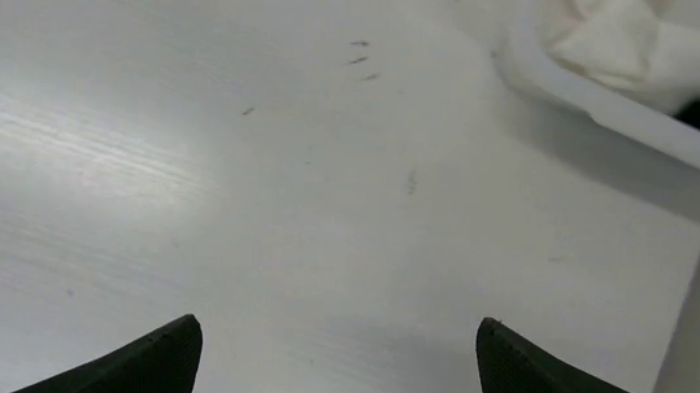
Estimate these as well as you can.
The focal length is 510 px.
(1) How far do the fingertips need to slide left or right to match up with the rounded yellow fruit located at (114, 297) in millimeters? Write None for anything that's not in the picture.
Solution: None
(2) What's the left-right separation from the fingertips to the crumpled white cloth located at (657, 13) in millimeters? Write None for anything that's not in the picture.
Solution: Right 167 millimeters
